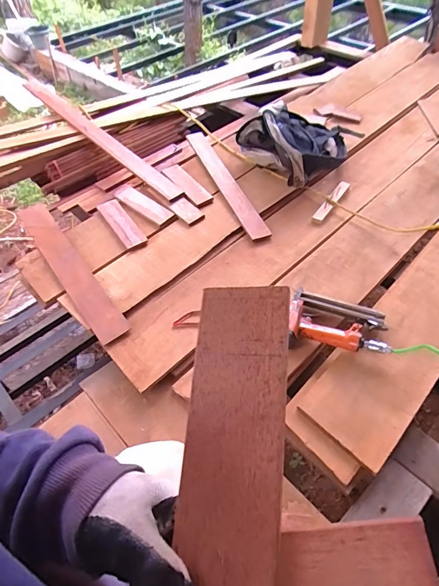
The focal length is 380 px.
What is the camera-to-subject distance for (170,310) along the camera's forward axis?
3.189 feet

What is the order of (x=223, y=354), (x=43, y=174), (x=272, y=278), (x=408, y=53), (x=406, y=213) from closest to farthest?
(x=223, y=354) → (x=272, y=278) → (x=406, y=213) → (x=43, y=174) → (x=408, y=53)

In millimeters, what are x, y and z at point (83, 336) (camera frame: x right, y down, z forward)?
(-516, 164, 1460)

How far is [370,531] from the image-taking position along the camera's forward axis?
216 millimetres

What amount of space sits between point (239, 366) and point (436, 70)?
211.1 centimetres

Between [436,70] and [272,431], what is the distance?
213.6 cm

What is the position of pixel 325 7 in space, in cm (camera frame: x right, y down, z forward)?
(57.7, -154.9, 208.6)

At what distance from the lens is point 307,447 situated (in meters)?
0.75

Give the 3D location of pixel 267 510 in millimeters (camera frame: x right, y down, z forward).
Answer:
(28, 128, 226)

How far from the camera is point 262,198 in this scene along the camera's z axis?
4.075 feet

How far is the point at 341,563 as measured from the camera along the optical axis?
215 millimetres

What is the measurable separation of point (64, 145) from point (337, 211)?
39.13 inches

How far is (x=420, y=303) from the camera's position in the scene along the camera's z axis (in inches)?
37.17

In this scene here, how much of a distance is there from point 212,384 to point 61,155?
135.0 centimetres

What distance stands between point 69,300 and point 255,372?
2.761 ft

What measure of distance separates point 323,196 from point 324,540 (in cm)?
112.4

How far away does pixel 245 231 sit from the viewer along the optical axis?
1127 millimetres

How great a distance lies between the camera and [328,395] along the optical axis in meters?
0.81

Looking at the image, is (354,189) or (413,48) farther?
(413,48)

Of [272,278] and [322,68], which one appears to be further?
[322,68]

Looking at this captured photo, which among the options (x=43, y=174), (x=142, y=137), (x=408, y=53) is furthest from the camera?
(x=408, y=53)

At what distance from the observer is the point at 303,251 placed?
42.39 inches

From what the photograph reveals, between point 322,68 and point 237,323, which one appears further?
point 322,68
